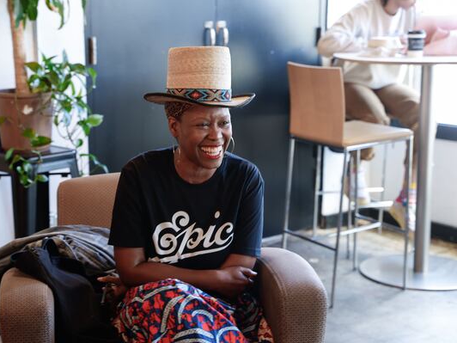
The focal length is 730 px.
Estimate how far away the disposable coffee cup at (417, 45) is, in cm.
346.3
